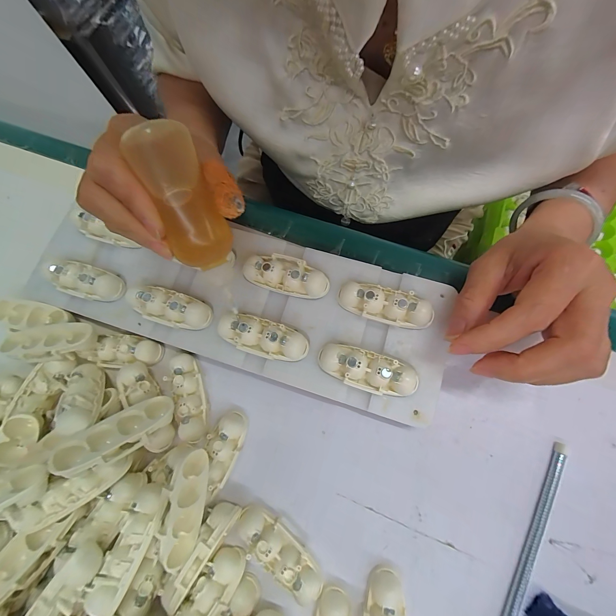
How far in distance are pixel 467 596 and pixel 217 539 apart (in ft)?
0.505

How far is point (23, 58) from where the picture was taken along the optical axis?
873mm

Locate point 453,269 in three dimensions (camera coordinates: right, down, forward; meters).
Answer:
(0.116, -0.031, 0.233)

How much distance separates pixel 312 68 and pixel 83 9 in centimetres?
104.0

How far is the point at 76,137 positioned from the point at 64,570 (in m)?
1.375

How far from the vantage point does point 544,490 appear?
18.6 cm

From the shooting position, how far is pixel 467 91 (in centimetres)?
19.4

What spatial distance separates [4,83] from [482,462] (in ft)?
4.373

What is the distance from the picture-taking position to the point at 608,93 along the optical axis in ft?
0.611

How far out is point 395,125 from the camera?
0.229m

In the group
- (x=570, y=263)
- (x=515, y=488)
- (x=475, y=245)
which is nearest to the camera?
(x=570, y=263)

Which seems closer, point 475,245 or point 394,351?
point 394,351

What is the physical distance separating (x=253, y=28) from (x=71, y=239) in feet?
0.683

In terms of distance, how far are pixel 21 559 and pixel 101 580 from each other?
6.0 centimetres

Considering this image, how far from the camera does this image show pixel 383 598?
169mm

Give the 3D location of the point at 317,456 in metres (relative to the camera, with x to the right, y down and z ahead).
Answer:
(0.006, 0.103, 0.204)

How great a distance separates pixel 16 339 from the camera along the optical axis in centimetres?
21.1

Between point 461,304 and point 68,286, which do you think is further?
point 68,286

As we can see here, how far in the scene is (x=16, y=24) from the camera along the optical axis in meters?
0.859

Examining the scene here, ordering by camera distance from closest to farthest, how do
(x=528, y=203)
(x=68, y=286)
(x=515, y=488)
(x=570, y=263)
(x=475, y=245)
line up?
1. (x=570, y=263)
2. (x=515, y=488)
3. (x=68, y=286)
4. (x=528, y=203)
5. (x=475, y=245)

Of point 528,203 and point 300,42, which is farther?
point 528,203

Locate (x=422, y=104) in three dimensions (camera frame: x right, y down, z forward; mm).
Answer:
(81, -144, 207)

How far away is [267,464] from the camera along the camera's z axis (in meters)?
0.206
